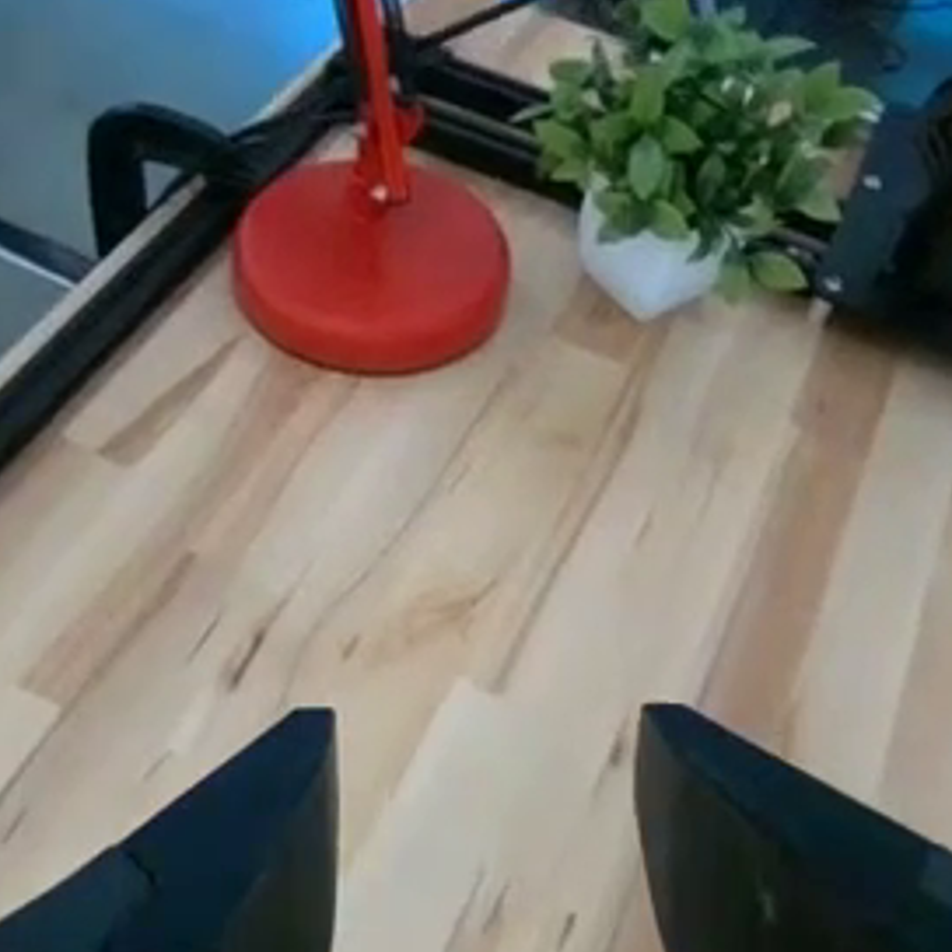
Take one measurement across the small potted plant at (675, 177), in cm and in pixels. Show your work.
Actual size ≈ 14.7 cm
Endpoints: (612, 296), (755, 31)
Apparent size = √((755 - 612)² + (296 - 31)²) = 301 px
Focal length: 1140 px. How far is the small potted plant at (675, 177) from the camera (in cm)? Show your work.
Depth = focal length · actual size / apparent size = 1140 · 14.7 / 301 = 55.7 cm
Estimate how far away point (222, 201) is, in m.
0.63
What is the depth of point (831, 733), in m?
0.48
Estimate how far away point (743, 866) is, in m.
0.08
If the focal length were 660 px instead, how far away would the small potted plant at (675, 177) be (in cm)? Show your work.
Depth = focal length · actual size / apparent size = 660 · 14.7 / 301 = 32.2 cm
